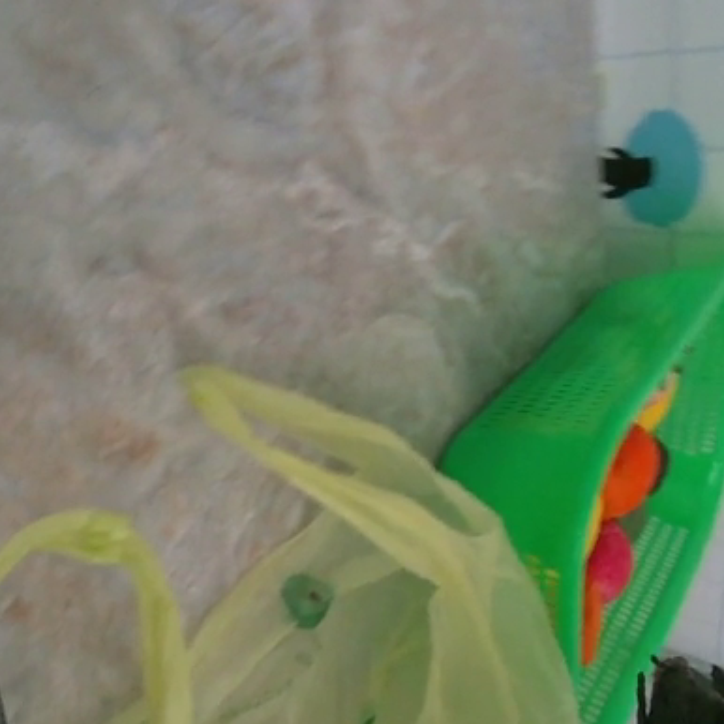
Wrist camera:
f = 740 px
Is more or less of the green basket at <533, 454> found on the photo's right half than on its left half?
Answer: More.
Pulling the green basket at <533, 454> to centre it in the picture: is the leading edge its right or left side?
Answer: Left.
